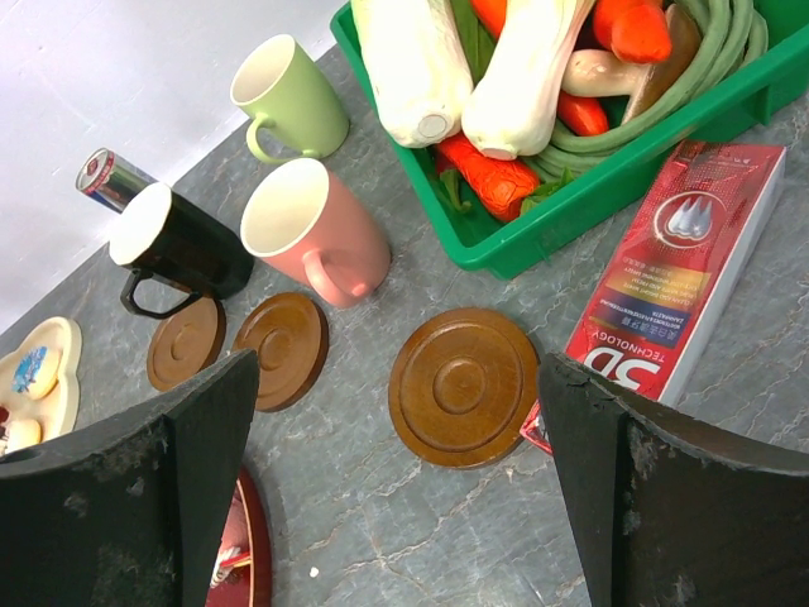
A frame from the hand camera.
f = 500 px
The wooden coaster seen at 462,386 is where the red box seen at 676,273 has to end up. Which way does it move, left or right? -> Left
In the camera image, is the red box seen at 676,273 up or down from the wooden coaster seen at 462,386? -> Up
